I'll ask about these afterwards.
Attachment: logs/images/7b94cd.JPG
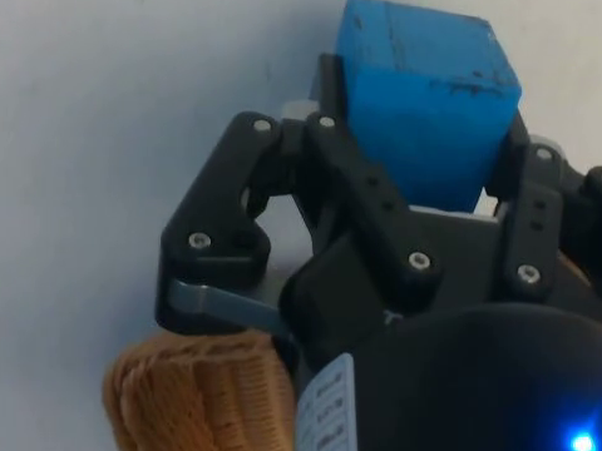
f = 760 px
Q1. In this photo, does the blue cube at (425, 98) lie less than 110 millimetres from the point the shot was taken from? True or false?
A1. False

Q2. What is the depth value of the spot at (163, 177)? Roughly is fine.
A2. Around 345 millimetres

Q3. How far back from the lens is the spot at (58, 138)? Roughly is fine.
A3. Around 331 millimetres

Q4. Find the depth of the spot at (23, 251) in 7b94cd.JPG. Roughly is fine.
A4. Around 370 millimetres

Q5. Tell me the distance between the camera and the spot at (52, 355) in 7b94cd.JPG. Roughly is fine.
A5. Around 416 millimetres

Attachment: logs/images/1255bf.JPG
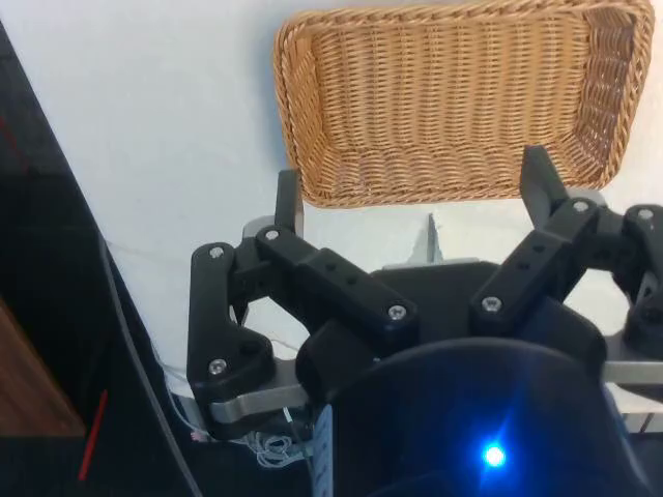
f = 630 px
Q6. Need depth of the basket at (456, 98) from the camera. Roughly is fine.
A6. Around 582 millimetres

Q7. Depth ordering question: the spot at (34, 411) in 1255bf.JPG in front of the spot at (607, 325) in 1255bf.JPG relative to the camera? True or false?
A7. False

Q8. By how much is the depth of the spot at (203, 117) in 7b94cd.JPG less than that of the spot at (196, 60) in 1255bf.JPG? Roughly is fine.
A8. 246 millimetres

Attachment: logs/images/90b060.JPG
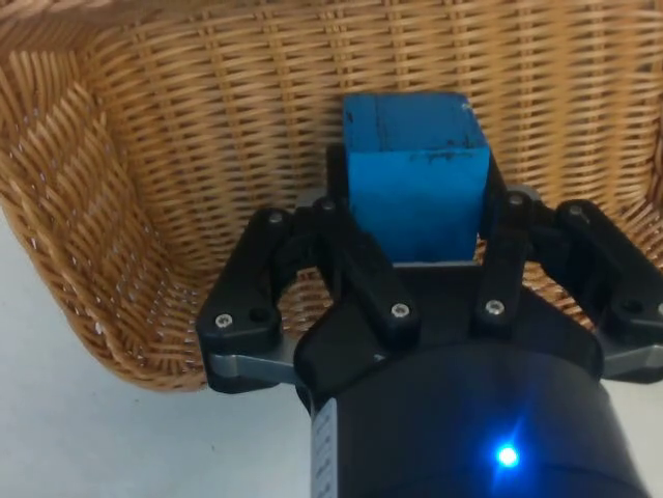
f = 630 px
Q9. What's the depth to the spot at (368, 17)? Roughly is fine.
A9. Around 248 millimetres

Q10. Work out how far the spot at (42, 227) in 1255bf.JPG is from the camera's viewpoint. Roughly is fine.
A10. Around 1389 millimetres

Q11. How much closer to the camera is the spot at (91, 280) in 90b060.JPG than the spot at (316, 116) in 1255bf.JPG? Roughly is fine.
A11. 317 millimetres

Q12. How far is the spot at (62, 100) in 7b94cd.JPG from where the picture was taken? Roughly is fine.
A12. Around 320 millimetres

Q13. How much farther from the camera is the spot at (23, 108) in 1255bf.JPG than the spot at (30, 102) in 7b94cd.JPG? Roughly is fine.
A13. 1022 millimetres

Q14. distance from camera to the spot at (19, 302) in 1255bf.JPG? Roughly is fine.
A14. Around 1311 millimetres

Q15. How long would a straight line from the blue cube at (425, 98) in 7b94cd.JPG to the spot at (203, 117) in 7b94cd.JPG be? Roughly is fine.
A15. Around 148 millimetres

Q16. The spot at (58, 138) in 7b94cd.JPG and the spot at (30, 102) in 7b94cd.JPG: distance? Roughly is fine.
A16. Around 19 millimetres

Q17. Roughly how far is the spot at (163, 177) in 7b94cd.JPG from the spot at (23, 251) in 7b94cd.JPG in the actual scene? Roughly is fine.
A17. Around 82 millimetres

